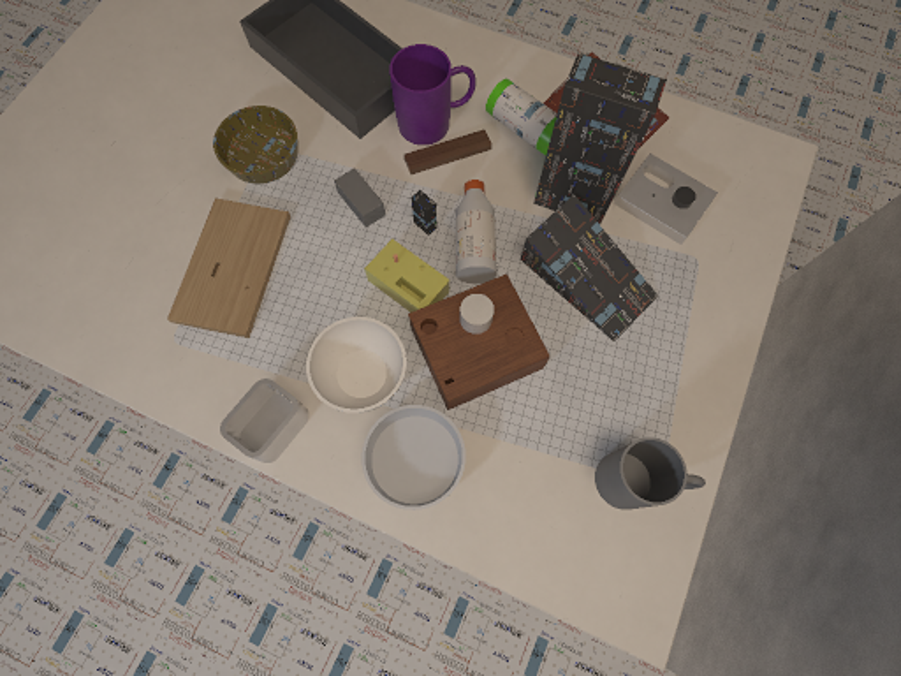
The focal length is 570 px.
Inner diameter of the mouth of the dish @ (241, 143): 11.6cm
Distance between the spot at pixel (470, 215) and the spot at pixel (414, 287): 12.7cm
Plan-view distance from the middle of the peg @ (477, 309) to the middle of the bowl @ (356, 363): 16.1cm
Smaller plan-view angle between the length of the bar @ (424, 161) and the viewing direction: 68°
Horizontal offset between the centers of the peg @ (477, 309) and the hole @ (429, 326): 6.1cm
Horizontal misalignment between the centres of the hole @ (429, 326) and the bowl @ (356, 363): 10.2cm
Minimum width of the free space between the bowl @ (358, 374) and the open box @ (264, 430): 2.2cm
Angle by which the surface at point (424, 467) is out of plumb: 90°
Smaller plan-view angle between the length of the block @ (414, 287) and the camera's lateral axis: 38°
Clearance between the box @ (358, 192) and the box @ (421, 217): 4.3cm
